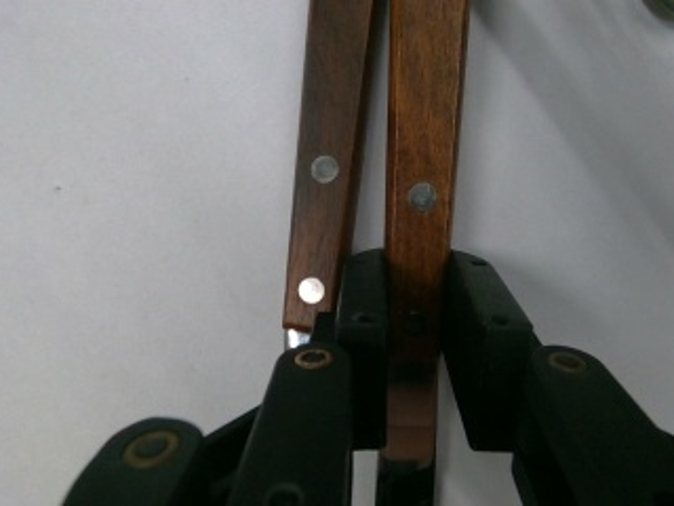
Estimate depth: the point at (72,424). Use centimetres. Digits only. 12.3
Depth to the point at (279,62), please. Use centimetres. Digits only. 10.7
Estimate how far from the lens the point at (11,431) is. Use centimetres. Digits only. 12.5
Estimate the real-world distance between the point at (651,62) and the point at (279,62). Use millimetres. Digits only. 84
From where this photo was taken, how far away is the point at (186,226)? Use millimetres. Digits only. 113
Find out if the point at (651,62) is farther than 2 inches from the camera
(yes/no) yes
